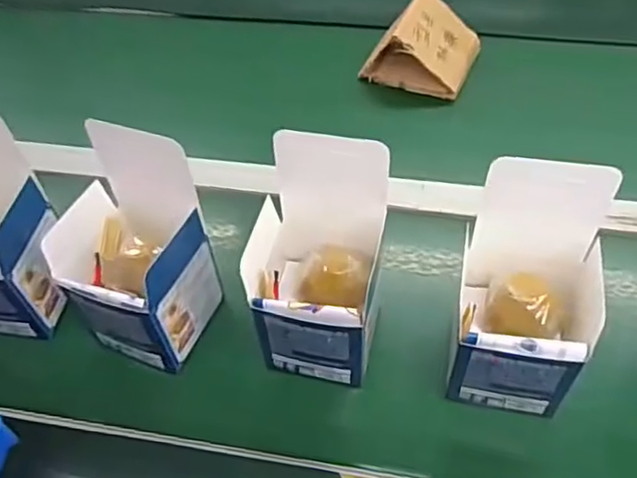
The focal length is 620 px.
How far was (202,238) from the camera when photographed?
1.565ft

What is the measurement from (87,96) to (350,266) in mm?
823

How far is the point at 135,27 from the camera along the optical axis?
105.1cm

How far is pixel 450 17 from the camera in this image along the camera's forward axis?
0.700 m

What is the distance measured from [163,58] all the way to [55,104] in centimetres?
20.5

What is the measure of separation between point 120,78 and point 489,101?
2.087ft

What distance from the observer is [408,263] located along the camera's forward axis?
563 millimetres

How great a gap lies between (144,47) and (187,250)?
72.8 centimetres

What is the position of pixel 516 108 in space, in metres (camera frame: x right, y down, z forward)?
(0.273, -0.180, 0.854)

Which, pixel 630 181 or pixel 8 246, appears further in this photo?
pixel 630 181

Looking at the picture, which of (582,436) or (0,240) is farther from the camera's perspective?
(582,436)

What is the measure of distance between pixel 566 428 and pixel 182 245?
0.374 meters

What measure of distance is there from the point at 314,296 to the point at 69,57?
0.806 meters

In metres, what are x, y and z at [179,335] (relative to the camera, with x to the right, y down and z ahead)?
(-0.110, 0.076, 0.490)

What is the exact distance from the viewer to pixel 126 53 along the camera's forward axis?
107.0 cm

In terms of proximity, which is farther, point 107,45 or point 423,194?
point 107,45

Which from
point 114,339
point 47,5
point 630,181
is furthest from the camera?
point 47,5

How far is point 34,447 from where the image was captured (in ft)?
1.538

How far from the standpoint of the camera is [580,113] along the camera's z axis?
827 millimetres

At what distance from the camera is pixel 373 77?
71.8cm

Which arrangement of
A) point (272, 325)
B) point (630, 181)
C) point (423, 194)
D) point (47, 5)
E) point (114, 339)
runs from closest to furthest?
point (272, 325) < point (114, 339) < point (423, 194) < point (630, 181) < point (47, 5)

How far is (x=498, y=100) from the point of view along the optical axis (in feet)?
2.808

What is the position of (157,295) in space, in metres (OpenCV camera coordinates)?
(-0.114, 0.040, 0.439)
